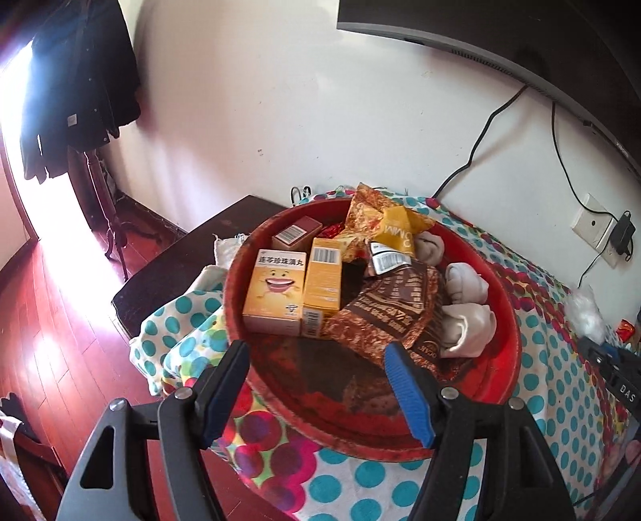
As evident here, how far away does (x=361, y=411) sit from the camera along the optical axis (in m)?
0.18

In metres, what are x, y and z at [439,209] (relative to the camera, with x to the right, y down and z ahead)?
(0.237, -0.129, 0.419)

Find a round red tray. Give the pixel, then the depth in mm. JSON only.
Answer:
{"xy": [509, 353], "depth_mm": 194}

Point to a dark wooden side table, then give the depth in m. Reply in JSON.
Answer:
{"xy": [180, 261], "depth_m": 0.481}

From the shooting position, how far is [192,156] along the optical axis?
73.4cm

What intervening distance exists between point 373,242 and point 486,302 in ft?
0.61

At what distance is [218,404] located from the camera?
0.07 meters

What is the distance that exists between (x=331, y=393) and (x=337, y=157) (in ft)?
1.52

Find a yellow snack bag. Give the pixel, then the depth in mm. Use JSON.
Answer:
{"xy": [385, 225], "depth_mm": 263}

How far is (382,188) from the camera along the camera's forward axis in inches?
18.39

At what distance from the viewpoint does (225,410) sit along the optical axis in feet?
0.24

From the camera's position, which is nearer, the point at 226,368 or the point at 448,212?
the point at 226,368

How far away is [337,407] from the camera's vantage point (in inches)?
7.18

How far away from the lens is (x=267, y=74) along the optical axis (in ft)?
1.38

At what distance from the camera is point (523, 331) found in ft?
0.81

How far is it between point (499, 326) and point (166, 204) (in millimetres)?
1377

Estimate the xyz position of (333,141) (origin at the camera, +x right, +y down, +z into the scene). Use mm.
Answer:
(36, -288, 469)

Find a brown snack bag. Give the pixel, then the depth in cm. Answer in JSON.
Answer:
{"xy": [389, 313], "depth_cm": 18.1}

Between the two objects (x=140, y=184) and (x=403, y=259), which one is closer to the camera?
(x=403, y=259)

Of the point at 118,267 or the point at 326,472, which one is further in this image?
the point at 118,267

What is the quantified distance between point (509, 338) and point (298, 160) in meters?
0.55
